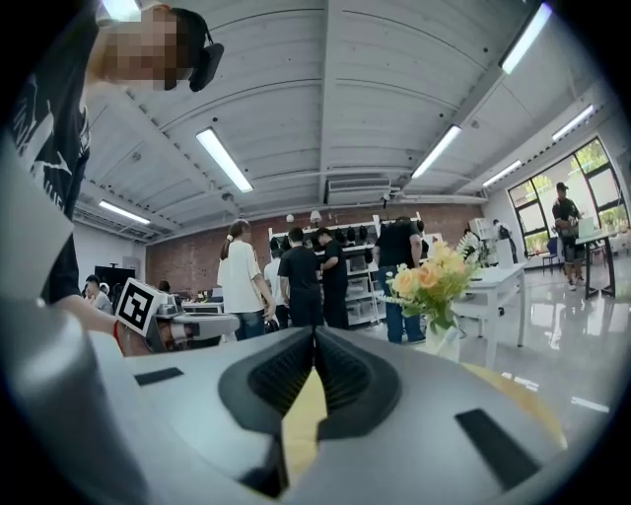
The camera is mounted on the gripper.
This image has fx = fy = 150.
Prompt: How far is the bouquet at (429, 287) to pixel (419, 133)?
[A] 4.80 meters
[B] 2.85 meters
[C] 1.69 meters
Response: [B]

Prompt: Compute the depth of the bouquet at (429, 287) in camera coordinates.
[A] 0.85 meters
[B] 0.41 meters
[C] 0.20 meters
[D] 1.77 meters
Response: [C]

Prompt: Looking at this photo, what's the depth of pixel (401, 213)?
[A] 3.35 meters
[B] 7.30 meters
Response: [A]

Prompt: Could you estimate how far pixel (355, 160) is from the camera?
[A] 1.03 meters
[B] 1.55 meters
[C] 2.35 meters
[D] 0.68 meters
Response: [C]

